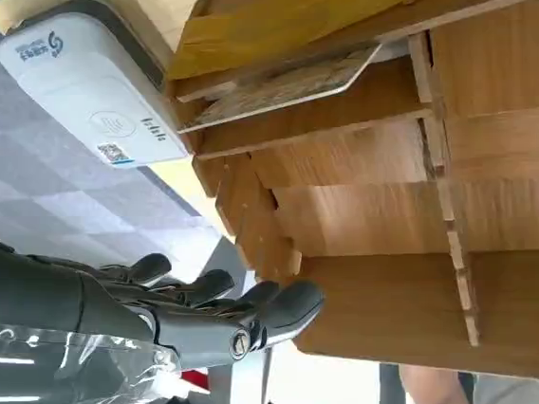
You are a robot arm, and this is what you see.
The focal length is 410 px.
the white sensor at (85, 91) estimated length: 5 inches
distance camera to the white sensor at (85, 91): 10 inches
